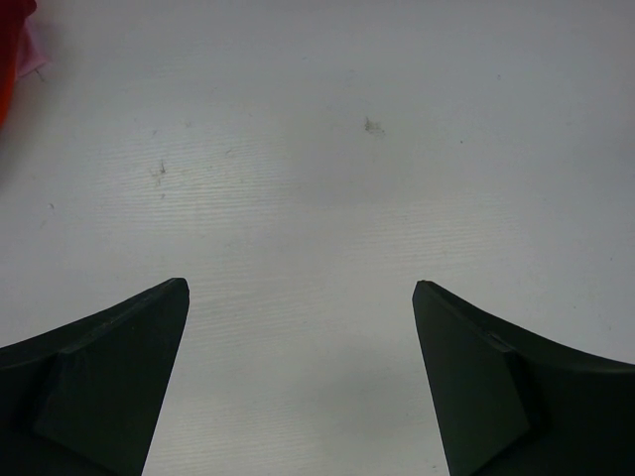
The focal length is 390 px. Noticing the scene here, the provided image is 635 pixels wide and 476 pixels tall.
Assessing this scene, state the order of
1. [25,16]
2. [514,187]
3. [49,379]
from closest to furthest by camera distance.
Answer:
[49,379] < [25,16] < [514,187]

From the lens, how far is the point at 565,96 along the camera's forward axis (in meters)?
0.385

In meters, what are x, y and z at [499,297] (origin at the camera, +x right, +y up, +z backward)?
(0.176, -0.051, -0.365)

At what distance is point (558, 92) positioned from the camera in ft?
1.261

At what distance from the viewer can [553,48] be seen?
387 mm

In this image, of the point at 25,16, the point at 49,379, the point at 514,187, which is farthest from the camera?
the point at 514,187

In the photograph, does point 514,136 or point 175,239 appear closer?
point 175,239

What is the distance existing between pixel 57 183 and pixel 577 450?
0.380 metres

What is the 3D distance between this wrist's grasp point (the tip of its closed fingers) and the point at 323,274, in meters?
0.198

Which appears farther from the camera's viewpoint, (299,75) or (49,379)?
(299,75)

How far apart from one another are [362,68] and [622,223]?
302mm

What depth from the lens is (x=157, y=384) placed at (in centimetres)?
12.2

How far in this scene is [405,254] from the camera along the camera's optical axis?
35.7 centimetres

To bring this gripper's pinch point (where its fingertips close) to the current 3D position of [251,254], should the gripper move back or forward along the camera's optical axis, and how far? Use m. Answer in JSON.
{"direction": "forward", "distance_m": 0.191}

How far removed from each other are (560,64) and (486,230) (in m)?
0.189

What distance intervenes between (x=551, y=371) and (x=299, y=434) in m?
0.315

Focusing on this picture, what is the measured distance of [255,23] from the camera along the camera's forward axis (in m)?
0.353

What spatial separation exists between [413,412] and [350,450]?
66 millimetres

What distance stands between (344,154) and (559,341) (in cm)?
27.3

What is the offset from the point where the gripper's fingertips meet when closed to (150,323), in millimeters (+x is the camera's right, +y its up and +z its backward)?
(-44, -7, 33)

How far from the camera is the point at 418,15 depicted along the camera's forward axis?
372 millimetres

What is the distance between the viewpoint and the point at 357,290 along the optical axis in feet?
1.147

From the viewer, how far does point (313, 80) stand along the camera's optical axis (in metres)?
0.356

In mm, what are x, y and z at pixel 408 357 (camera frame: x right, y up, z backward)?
(86, -103, -352)

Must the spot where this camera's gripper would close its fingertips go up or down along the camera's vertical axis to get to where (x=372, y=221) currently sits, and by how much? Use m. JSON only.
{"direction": "up", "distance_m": 0.037}

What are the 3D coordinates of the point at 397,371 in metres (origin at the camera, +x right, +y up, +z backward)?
(0.076, -0.115, -0.350)
